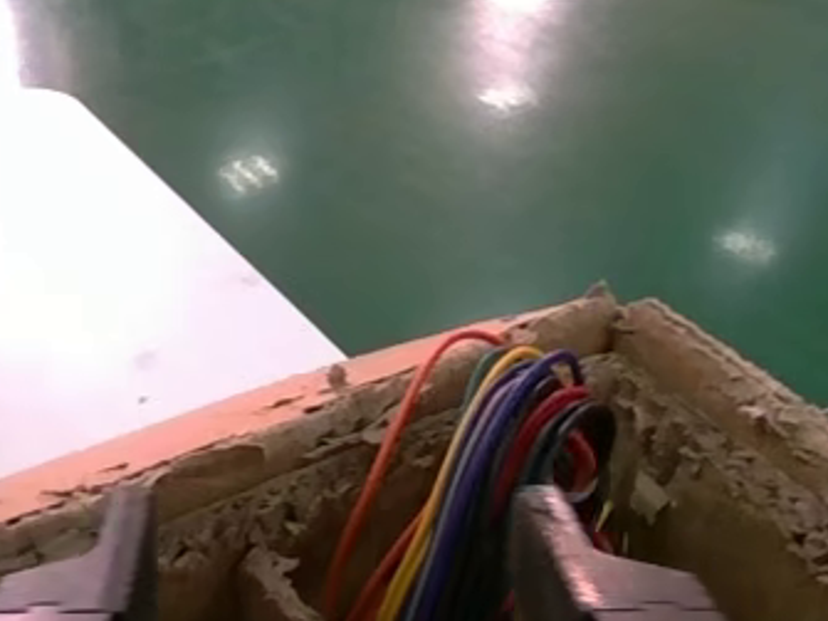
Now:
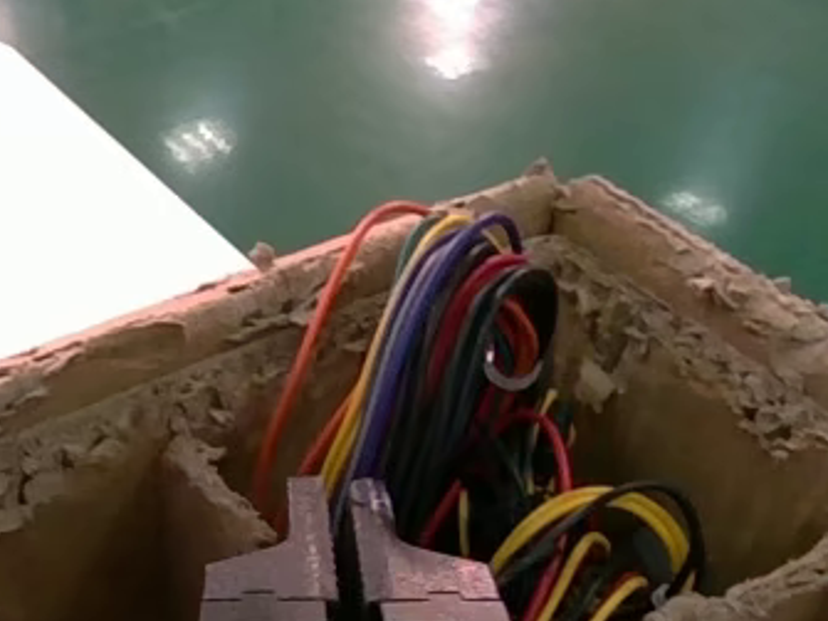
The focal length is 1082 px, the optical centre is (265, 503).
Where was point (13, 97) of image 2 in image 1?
[78, 148]
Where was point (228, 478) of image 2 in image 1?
[301, 591]
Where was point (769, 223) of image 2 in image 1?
[821, 263]
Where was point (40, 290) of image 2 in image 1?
[101, 341]
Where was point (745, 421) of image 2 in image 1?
[793, 545]
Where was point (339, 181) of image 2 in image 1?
[390, 219]
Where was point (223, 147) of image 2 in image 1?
[274, 184]
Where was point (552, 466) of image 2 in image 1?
hidden
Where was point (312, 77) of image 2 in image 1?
[365, 115]
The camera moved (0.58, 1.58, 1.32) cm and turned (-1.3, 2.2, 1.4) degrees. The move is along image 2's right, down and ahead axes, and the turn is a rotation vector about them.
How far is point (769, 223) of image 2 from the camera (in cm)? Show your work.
Match in image 1: (821, 263)
Lens distortion: small
Without the rotation = (821, 263) rotated by (1.3, -2.2, -1.4) degrees = (766, 229)
Parallax in y = 229 − 223 = 6 px, too small to triangulate
Depth ≈ 182.7 cm
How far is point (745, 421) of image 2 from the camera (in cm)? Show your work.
Match in image 1: (793, 545)
Lens distortion: small
Without the rotation = (793, 545) rotated by (1.3, -2.2, -1.4) degrees = (743, 508)
Parallax in y = 508 − 421 = 87 px
Pixels from centre = 508 − 503 = 5 px
Depth = (focal length × move down − pixels from centre × move ahead) / parallax = (1082 × 1.58 − 5 × 1.32) / 87 = (1709.56 − 6.6) / 87 = 1702.96 / 87 = 19.6 cm
